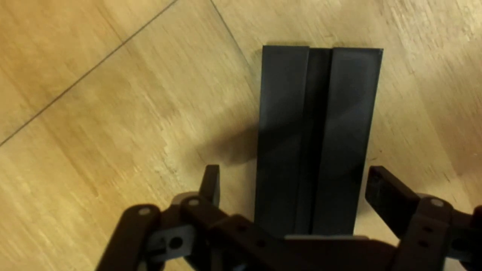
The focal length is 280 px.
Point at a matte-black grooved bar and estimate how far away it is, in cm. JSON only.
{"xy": [282, 113], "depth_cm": 15.0}
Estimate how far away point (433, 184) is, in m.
0.171
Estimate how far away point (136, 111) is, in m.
0.187
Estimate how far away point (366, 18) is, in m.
0.151
